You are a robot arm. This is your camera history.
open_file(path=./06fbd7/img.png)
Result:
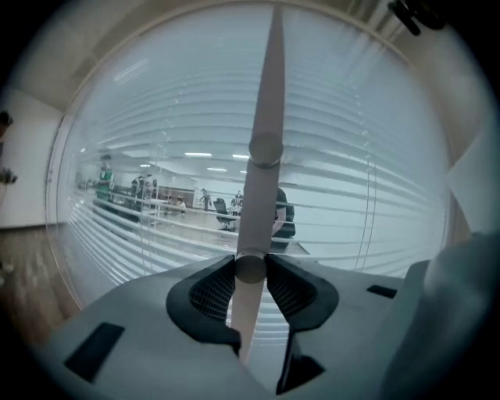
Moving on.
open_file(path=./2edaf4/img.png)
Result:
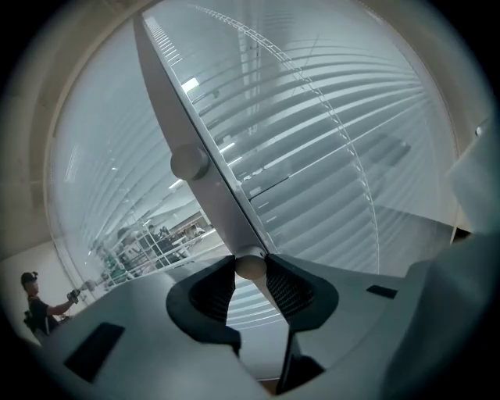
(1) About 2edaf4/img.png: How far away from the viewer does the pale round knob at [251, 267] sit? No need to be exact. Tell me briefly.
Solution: Roughly 91 millimeters.
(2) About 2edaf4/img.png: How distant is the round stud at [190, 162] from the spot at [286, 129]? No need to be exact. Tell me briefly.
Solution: Best guess: 134 millimeters.
